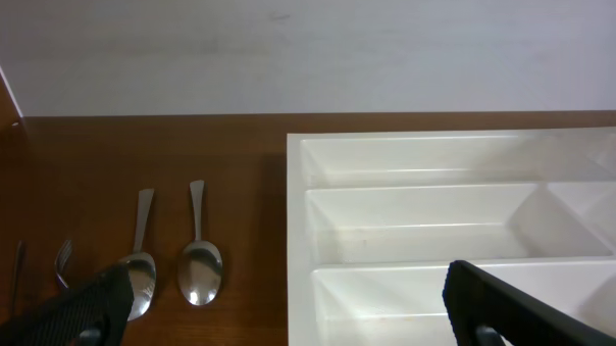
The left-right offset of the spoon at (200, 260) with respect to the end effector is 0.083 meters left.
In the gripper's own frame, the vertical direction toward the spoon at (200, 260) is down.
